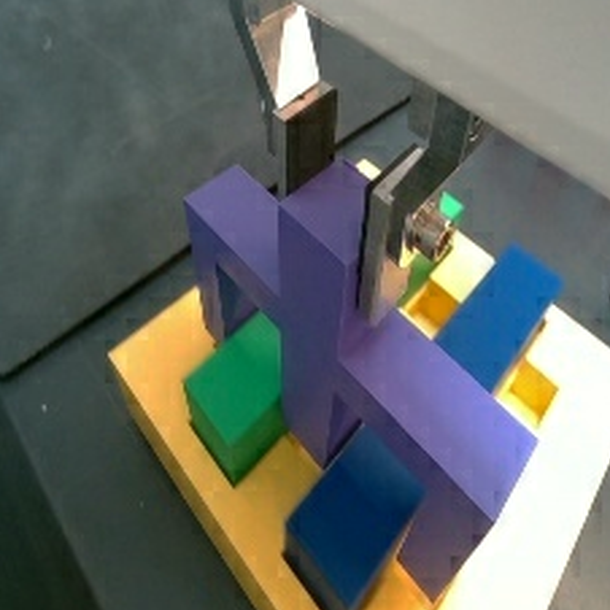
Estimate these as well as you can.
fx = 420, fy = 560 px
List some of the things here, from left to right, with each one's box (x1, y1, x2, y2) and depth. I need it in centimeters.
1. green block: [184, 313, 286, 486], 19.7 cm
2. blue block: [435, 246, 561, 391], 24.0 cm

